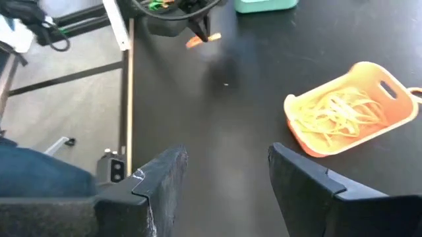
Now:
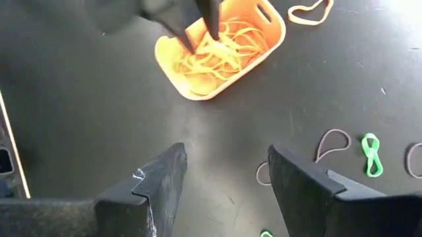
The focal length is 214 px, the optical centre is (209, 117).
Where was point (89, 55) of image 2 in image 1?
[210, 99]
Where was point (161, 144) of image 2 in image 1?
[265, 191]
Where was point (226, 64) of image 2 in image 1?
[343, 128]
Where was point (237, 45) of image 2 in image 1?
[356, 112]
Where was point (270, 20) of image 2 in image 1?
[395, 96]
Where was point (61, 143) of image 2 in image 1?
hidden
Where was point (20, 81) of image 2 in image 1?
[148, 110]
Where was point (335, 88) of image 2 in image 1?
out of view
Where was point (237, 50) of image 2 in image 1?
[355, 117]
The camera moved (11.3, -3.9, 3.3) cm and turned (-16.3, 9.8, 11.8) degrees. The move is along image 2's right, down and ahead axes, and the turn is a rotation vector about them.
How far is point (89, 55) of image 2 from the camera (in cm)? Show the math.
Match in image 1: (210, 99)
Lens distortion: small
Corrected for the turn = (210, 99) rotated by (16.3, -9.8, -11.8) degrees = (161, 38)
Parallax in x = 161 − 89 = 72 px
Pixels from centre = 161 − 209 = -48 px
Depth = (focal length × move right − pixels from centre × move ahead) / parallax = (214 × 11.3 − (-48) × 3.3) / 72 = (2418.2 − (-158.4)) / 72 = 2576.6 / 72 = 35.8 cm
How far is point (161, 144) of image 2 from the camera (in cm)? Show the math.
Match in image 1: (265, 191)
Lens distortion: small
Corrected for the turn = (265, 191) rotated by (16.3, -9.8, -11.8) degrees = (232, 118)
Parallax in x = 232 − 161 = 71 px
Pixels from centre = 232 − 209 = 23 px
Depth = (focal length × move right − pixels from centre × move ahead) / parallax = (214 × 11.3 − 23 × 3.3) / 71 = (2418.2 − 75.9) / 71 = 2342.3 / 71 = 33.0 cm
